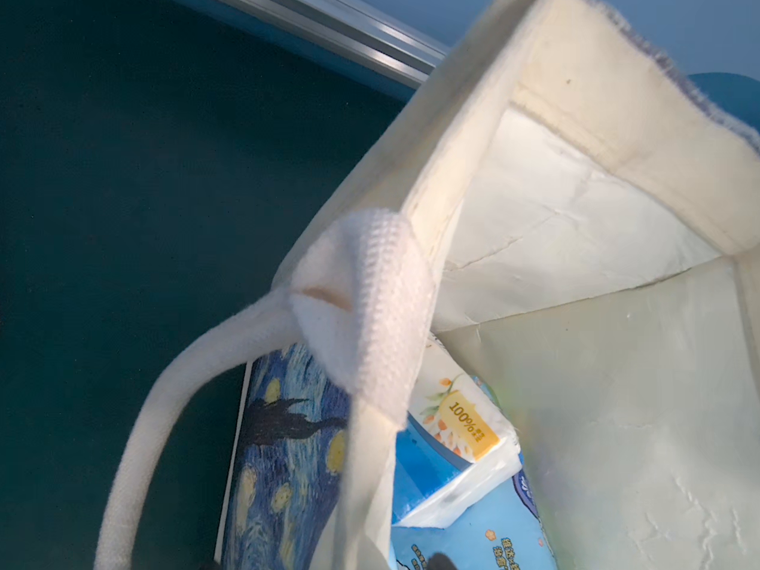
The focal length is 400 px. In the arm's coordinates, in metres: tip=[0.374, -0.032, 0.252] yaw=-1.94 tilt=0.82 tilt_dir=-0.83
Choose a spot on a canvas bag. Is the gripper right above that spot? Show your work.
Canvas bag: at (568, 221)
Spot straight below the gripper: (325, 558)
Offset right in the image ≈ 0.106 m
Offset up in the image ≈ 0.104 m
Image right, in the arm's axes = (cos(yaw), sin(yaw)) = (cos(-1.94), sin(-1.94)) = (-0.361, -0.933)
Image up, in the arm's axes = (-sin(yaw), cos(yaw)) = (0.933, -0.361)
Move = offset right × image right + offset up × image up = 0.106 × (-0.361, -0.933) + 0.104 × (0.933, -0.361) = (0.059, -0.136) m
Target = tip + move = (0.374, -0.032) + (0.059, -0.136) = (0.433, -0.168) m
Distance to move = √(0.059² + (-0.136)²) = 0.148 m
Lined up (within 0.02 m)? 0.148 ≥ 0.02, so no
